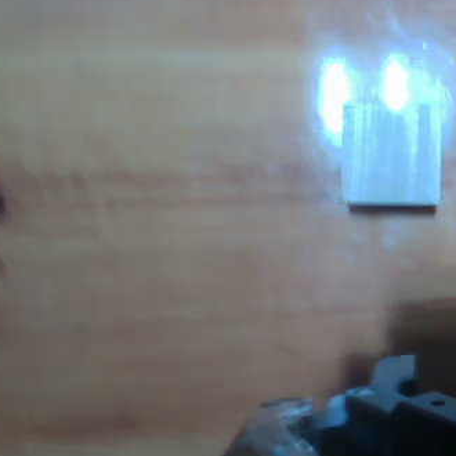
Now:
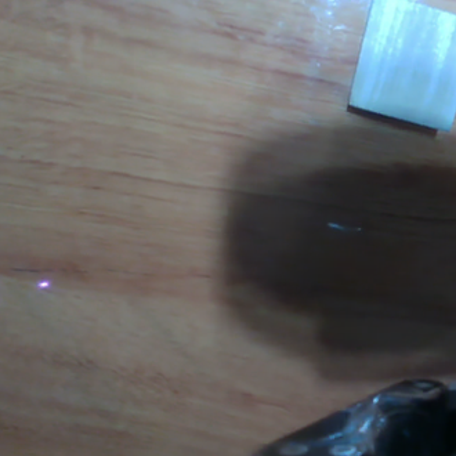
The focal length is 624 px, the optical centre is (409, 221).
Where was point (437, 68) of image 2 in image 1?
[412, 152]
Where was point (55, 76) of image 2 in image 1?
[91, 249]
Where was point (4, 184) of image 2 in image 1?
[59, 358]
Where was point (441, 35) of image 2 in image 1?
[408, 123]
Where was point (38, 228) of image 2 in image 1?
[93, 393]
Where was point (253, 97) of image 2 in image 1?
[264, 224]
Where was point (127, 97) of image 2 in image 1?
[155, 252]
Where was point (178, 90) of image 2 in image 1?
[198, 235]
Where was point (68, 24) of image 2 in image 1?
[95, 201]
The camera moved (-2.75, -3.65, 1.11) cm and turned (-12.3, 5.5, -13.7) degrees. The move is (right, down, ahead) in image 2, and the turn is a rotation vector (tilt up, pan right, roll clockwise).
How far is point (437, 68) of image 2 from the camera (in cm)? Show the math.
Match in image 1: (412, 152)
Lens distortion: small
With the camera's turn undone = (412, 152) rotated by (12.3, -5.5, 13.7) degrees = (385, 7)
Shift in y = 7 - 68 = -61 px
Pixels from centre = 7 - 221 = -214 px
Depth = (focal length * move down - pixels from centre * move ahead) / shift = (624 * (-3.65) - (-214) * 1.11) / (-61) = (-2277.6 - (-237.54)) / (-61) = -2040.06 / (-61) = 33.4 cm
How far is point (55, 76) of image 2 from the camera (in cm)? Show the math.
Match in image 1: (91, 249)
Lens distortion: small
With the camera's turn undone = (91, 249) rotated by (12.3, -5.5, 13.7) degrees = (21, 22)
Shift in y = 22 - 76 = -54 px
Pixels from centre = 22 - 221 = -199 px
Depth = (focal length * move down - pixels from centre * move ahead) / shift = (624 * (-3.65) - (-199) * 1.11) / (-54) = (-2277.6 - (-220.89)) / (-54) = -2056.71 / (-54) = 38.1 cm
